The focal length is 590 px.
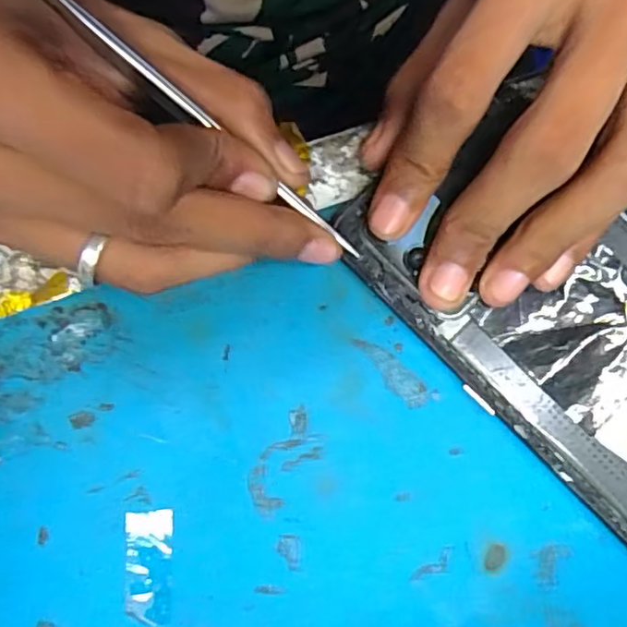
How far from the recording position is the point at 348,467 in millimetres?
167

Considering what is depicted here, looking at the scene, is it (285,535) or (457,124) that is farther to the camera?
(285,535)

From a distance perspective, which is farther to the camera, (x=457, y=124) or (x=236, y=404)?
(x=236, y=404)

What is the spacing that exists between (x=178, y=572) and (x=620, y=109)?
0.527 feet

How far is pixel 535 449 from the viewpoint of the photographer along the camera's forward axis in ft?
0.520

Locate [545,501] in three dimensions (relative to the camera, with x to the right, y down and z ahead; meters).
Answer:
(0.061, 0.049, 0.159)

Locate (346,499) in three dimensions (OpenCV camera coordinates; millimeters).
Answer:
(9, 50, 166)

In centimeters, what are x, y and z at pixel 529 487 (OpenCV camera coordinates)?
(5.7, 4.6, 16.0)

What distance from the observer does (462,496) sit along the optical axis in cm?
16.4

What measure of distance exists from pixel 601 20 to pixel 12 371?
17.7 cm

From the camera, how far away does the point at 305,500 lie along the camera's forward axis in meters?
0.166

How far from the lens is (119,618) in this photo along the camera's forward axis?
0.165m

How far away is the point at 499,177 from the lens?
0.134 metres

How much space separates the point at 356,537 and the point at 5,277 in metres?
0.125

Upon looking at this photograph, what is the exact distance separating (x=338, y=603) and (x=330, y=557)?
0.037 feet

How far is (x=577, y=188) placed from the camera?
5.28 inches

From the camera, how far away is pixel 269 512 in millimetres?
166

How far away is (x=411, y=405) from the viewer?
0.549 feet

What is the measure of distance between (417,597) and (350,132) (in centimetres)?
13.2

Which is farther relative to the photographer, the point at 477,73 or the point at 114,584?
the point at 114,584

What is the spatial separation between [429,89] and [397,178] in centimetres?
2.6
